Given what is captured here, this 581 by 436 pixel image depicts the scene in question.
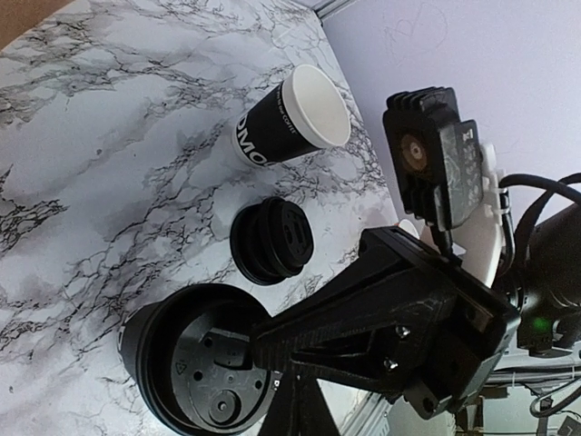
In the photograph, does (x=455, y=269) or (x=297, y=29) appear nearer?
(x=455, y=269)

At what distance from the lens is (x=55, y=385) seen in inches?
6.04

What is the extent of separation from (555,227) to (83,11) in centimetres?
43.2

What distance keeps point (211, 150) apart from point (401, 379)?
0.273m

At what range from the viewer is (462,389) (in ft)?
0.361

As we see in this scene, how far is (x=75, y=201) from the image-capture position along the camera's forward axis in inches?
7.78

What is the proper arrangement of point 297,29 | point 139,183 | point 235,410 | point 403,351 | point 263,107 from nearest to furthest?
point 403,351, point 235,410, point 139,183, point 263,107, point 297,29

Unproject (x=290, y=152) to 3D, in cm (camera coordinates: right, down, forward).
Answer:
(-0.6, -7.2, 30.3)

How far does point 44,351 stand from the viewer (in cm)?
15.5

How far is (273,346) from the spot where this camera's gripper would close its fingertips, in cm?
2.7

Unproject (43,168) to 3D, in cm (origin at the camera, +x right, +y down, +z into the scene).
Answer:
(-19.6, -4.3, 17.9)

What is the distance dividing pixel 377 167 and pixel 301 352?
52.5cm

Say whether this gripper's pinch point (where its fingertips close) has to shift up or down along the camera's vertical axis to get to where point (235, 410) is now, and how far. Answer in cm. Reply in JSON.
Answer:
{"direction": "down", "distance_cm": 5.0}

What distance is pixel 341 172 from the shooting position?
489 millimetres

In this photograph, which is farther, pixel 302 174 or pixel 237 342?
pixel 302 174

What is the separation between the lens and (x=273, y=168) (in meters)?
0.372

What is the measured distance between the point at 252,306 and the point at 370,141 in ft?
1.912

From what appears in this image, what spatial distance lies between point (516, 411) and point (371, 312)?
3197 mm

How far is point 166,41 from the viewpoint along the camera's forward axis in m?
0.285

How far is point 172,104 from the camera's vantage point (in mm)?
281

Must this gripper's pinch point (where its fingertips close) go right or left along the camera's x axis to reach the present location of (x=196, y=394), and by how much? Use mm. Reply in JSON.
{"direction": "left", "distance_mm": 51}

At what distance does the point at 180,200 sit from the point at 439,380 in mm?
249

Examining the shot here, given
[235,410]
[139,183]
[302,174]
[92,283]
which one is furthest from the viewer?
[302,174]

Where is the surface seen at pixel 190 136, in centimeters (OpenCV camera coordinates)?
(-10.7, -8.9, 29.1)

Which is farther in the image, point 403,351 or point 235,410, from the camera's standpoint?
point 235,410

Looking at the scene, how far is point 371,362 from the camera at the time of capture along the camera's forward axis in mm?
138

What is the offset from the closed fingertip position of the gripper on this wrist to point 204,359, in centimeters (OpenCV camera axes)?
(-4.6, 1.4, 4.6)
